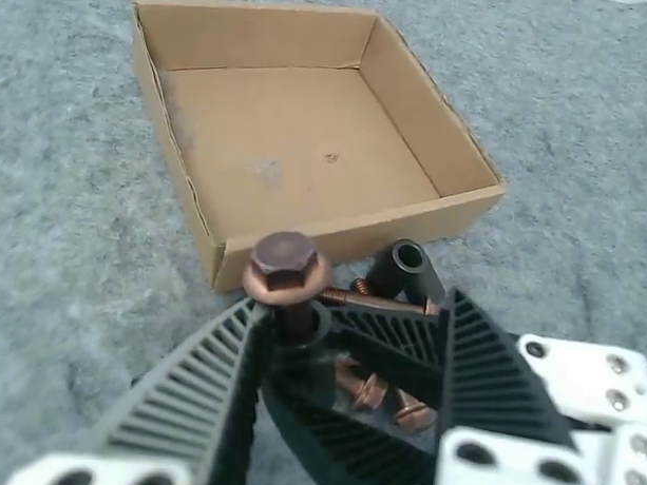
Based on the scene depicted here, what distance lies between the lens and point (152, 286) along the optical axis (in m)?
0.206

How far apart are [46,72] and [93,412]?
0.598 ft

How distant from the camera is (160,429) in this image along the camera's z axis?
79mm

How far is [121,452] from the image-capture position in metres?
0.075

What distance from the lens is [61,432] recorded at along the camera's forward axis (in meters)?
0.171

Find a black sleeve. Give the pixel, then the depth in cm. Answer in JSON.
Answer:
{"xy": [299, 333], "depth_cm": 12.4}

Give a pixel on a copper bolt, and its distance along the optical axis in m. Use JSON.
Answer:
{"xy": [287, 268], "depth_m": 0.111}

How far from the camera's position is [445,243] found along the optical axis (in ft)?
0.942

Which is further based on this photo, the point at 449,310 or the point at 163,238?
the point at 163,238

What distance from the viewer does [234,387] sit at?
0.297 ft

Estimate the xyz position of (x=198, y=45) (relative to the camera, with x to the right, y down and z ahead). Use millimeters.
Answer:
(-75, -118, 289)

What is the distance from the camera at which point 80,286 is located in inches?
7.79

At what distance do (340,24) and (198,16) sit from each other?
0.309 ft

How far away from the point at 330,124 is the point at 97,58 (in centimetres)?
13.9

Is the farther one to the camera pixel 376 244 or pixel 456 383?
pixel 376 244

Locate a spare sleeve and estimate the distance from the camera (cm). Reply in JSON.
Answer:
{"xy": [404, 264], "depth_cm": 22.9}

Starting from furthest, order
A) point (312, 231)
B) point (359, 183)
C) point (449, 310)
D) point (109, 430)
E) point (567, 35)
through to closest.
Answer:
1. point (567, 35)
2. point (359, 183)
3. point (312, 231)
4. point (449, 310)
5. point (109, 430)

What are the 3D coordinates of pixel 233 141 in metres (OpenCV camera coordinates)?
(-0.052, -0.059, 0.278)

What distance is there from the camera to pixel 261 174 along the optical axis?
0.890 feet

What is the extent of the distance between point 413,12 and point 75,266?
371 millimetres
